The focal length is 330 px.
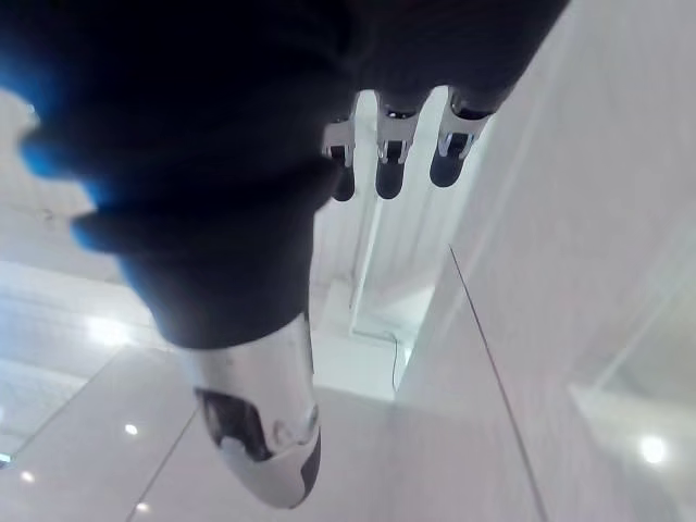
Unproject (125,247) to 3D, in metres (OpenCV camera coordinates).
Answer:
(-0.035, -0.004, 0.054)

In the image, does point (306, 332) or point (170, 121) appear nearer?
point (170, 121)

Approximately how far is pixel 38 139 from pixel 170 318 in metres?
0.033

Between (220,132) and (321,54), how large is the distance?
0.018 metres

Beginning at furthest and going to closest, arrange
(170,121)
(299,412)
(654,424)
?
(654,424)
(299,412)
(170,121)

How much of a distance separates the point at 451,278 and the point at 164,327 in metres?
0.881

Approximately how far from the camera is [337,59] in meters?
0.049

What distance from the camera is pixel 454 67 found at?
0.205 ft

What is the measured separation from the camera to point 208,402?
0.065m

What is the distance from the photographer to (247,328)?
2.47 inches

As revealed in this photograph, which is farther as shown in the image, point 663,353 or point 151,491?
point 151,491

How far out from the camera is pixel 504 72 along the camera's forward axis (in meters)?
0.064

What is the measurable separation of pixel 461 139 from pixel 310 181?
0.113 m

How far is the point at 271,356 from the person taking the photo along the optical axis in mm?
65

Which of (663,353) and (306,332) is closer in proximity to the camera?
(306,332)

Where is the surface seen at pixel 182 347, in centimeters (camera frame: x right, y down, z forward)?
(-3.0, 1.4, 6.3)

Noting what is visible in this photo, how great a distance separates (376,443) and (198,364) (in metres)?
1.273

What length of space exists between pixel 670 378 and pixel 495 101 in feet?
0.814

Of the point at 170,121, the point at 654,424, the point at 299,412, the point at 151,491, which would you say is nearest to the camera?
the point at 170,121

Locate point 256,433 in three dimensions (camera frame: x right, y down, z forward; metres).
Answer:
(-0.016, 0.033, 0.067)

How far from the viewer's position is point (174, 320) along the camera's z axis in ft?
0.201

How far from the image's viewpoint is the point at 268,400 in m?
0.066

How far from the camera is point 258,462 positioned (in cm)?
6.9
